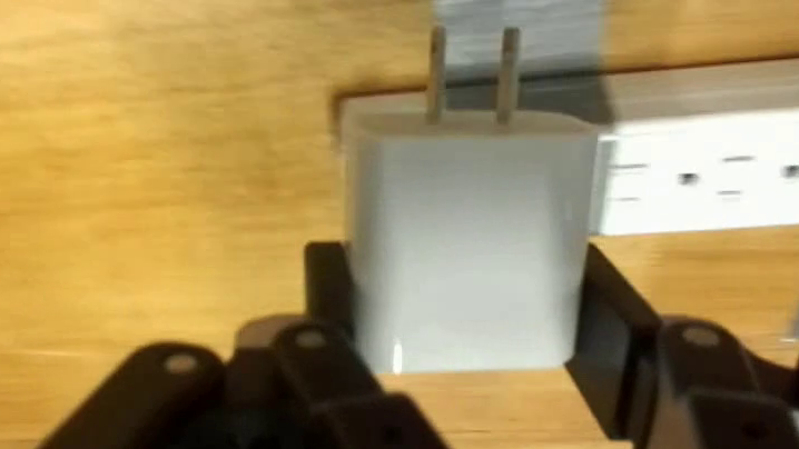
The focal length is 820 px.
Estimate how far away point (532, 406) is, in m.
0.37
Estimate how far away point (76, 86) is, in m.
0.26
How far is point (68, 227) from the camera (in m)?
0.31
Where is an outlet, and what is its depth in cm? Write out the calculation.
Location: (775, 142)
Endpoints: (768, 62), (780, 225)
Span in pixels = √((780 − 768)² + (225 − 62)²) = 163 px
Real span ≈ 4.8 cm
Depth = focal length × real span / span in pixels = 820 × 4.8 / 163 = 24.1 cm
